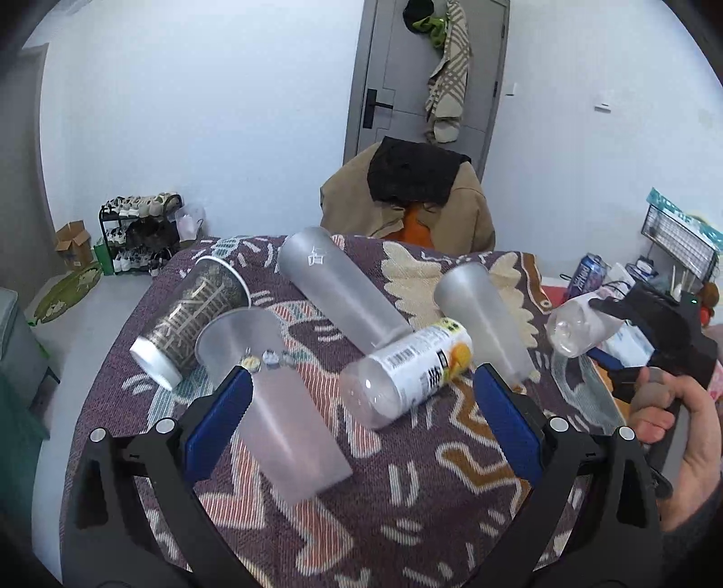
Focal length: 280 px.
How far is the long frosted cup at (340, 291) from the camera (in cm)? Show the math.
Physical size ~ 6.9 cm
Opposite edges: (320, 310), (362, 272)
Apparent size = sqrt((362 - 320)**2 + (310 - 272)**2) = 57 px
Distance from the camera = focal length * physical size / apparent size = 280 * 6.9 / 57 = 33.9 cm
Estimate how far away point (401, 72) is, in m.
1.199
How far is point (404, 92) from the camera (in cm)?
127.5
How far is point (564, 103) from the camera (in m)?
0.800
